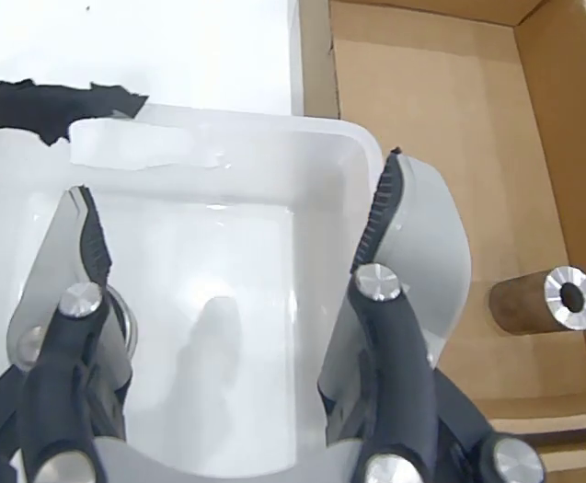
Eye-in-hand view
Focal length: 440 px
Question: Tell me how far into the scene the metal cylinder located at <548, 301> sits, measured from the camera. (Unit: centimeters)
Answer: roughly 27.5 cm

Question: What depth would a depth sensor at the camera report for the spot at pixel <289, 287> (centimeters)?
Answer: roughly 28.6 cm

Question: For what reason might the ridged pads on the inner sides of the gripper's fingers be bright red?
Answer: They are black, not red.

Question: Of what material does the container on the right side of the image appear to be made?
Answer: Brown cardboard

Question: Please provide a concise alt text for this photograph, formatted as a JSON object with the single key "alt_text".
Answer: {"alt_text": "An open two-fingered robotic gripper above a white bin, beside a brown box holding a hollow cylindrical object."}

